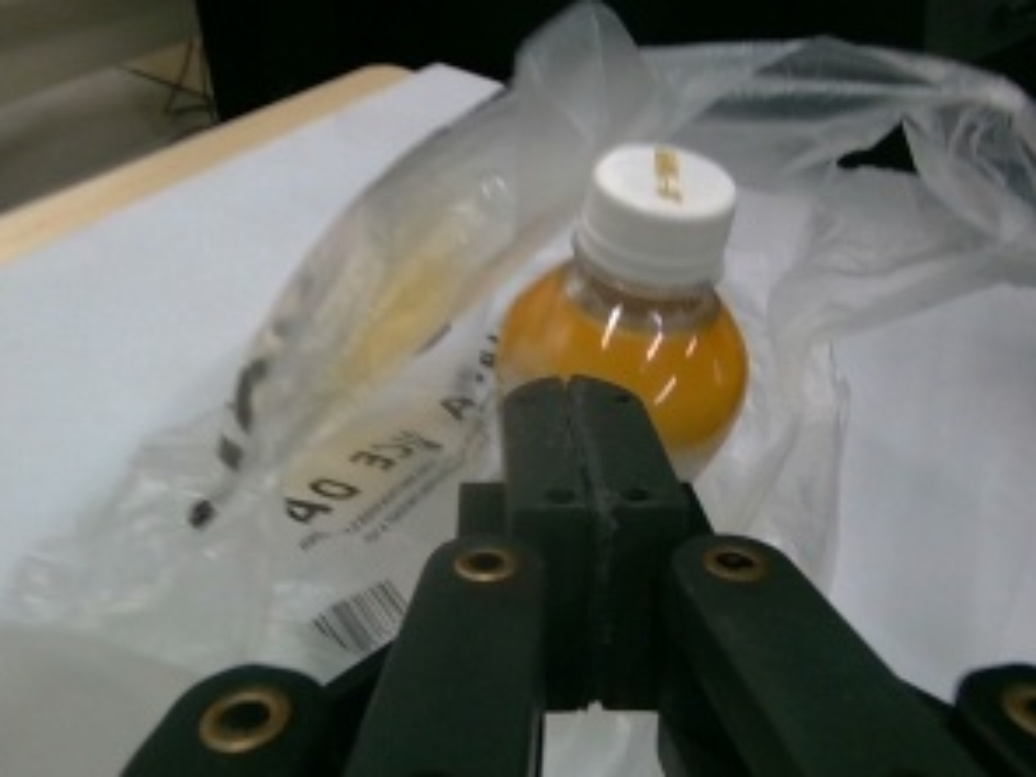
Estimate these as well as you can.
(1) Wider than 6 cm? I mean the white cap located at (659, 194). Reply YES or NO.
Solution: NO.
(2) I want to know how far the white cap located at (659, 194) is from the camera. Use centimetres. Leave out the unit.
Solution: 14.9
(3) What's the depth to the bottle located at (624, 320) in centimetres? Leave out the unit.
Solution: 16.3
